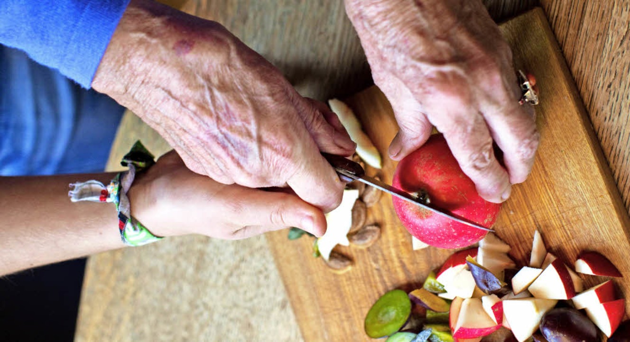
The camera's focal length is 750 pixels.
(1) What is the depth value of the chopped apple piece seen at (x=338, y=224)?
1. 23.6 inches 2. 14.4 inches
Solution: 1
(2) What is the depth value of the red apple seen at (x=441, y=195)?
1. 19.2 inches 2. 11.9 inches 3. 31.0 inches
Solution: 1
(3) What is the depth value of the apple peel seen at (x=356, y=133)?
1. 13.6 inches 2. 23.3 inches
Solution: 2
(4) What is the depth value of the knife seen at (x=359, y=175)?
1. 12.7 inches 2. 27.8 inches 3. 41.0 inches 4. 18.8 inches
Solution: 4
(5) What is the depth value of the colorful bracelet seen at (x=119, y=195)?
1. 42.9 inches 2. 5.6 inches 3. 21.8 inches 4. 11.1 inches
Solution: 3
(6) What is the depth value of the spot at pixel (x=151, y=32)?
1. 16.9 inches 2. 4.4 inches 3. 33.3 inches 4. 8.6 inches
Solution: 1
